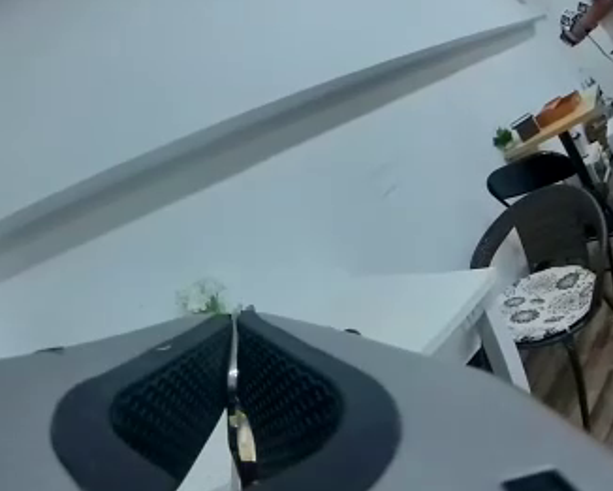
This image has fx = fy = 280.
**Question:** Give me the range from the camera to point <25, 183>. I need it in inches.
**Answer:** 24.8 in

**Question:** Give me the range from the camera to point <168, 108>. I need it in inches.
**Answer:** 32.6 in

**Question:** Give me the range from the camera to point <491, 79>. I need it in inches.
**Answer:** 70.3 in

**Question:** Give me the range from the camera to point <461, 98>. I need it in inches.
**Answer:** 62.8 in

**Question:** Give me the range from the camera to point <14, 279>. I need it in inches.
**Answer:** 28.3 in

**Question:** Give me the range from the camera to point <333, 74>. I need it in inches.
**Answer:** 42.7 in

